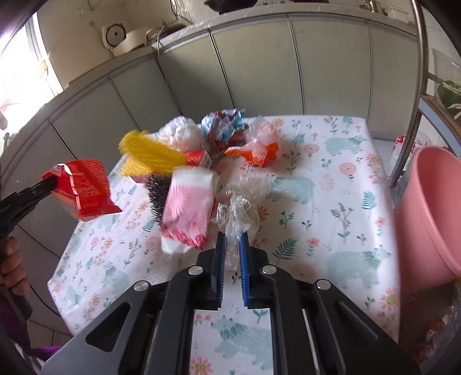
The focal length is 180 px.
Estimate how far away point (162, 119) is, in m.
0.96
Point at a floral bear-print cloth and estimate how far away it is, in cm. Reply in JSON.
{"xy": [325, 216], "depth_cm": 16.4}
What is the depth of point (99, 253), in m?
0.21
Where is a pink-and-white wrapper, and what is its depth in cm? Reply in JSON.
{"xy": [192, 188], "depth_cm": 16.2}
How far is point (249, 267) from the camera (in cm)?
8.3
